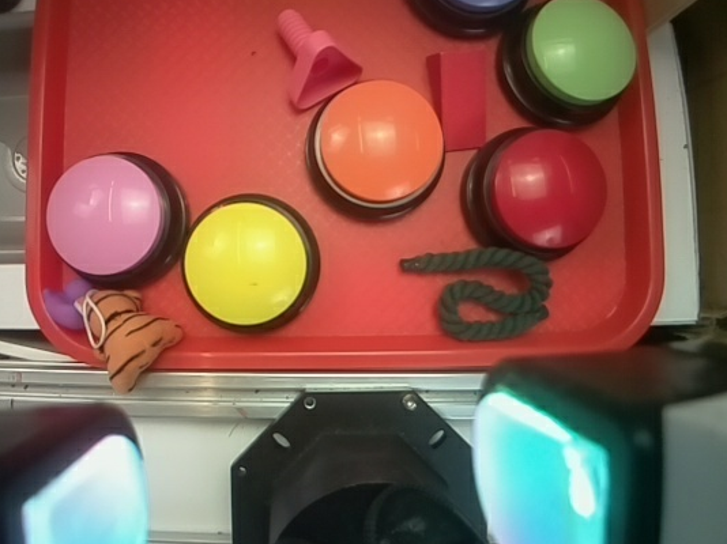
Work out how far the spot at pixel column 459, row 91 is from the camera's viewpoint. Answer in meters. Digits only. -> 0.285
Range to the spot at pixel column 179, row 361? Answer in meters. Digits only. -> 0.268
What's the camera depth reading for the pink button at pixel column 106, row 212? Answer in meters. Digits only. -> 0.246
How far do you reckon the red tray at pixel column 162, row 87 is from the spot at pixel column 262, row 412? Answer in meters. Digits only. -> 0.221
